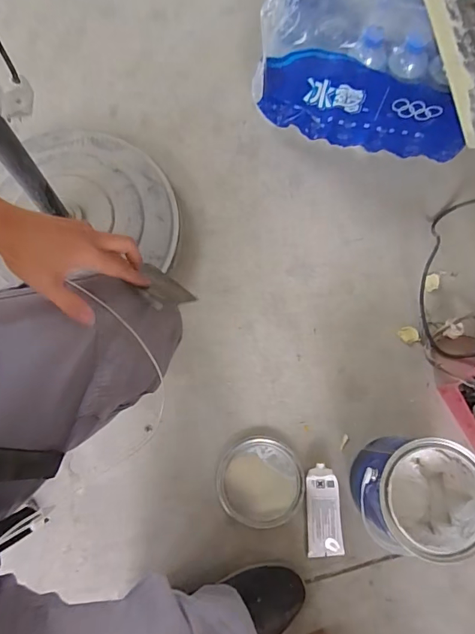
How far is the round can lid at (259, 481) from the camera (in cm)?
70.3
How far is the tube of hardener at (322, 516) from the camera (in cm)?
68.4
